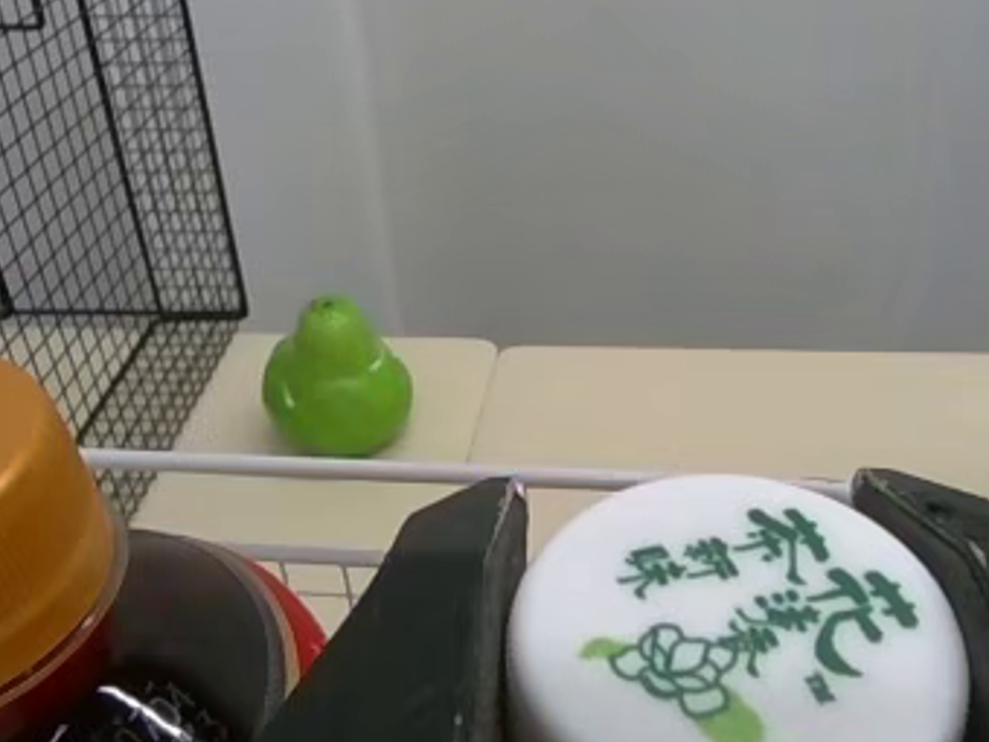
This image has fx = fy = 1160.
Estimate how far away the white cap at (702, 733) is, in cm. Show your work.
Physical size: about 2.8 cm
Edges: (513, 733), (958, 733)
Size in the image = 958 - 513 = 445 px
Depth = focal length * physical size / size in the image = 1160 * 2.8 / 445 = 7.3 cm
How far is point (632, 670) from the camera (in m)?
0.073
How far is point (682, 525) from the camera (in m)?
0.085
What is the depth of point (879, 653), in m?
0.074
